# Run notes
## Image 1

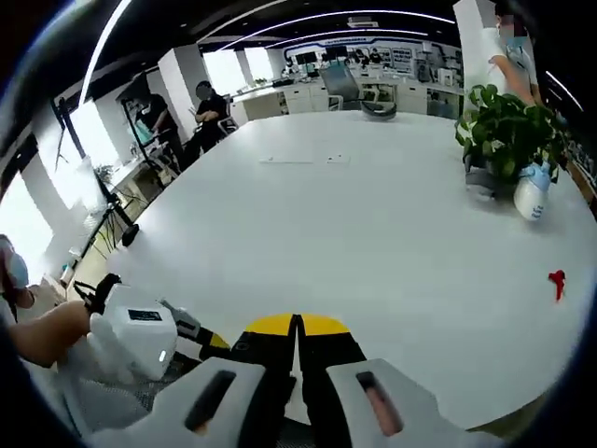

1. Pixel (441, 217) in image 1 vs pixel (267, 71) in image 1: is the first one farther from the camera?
No
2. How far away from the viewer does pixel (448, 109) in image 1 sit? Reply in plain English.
The depth of pixel (448, 109) in image 1 is 1.933 meters.
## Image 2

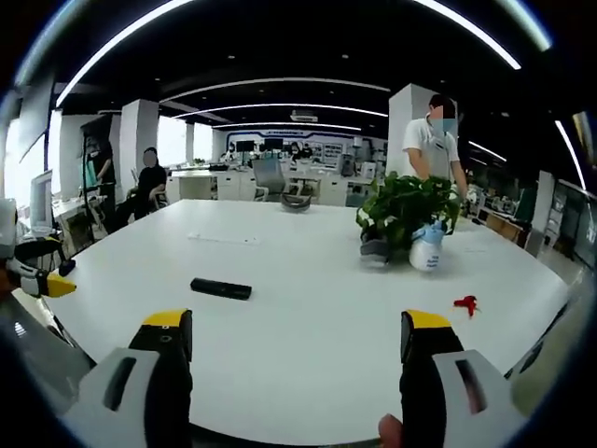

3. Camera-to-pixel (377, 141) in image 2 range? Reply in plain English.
Pixel (377, 141) in image 2 sits 5.126 meters from the camera.
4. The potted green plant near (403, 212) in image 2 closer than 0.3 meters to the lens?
No
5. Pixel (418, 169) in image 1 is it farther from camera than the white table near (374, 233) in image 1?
Yes
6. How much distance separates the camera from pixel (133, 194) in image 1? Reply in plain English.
In camera coordinates, pixel (133, 194) in image 1 has a depth of 2.246 meters.
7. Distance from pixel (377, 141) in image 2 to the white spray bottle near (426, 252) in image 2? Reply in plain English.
The real-world distance between the white spray bottle near (426, 252) in image 2 and pixel (377, 141) in image 2 is approximately 5.655 meters.
